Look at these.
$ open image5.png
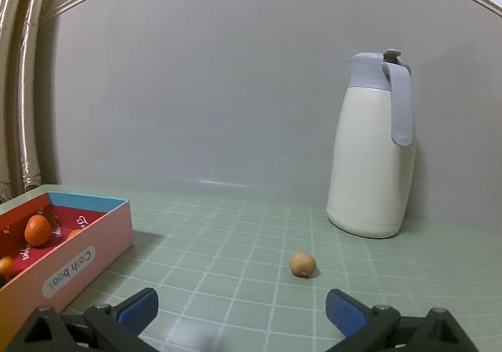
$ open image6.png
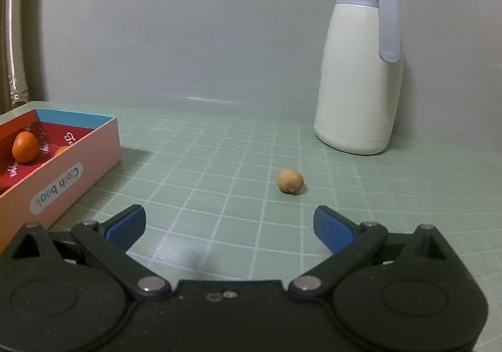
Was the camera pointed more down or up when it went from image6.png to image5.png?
up

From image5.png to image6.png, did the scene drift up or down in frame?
up

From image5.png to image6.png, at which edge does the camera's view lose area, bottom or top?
top

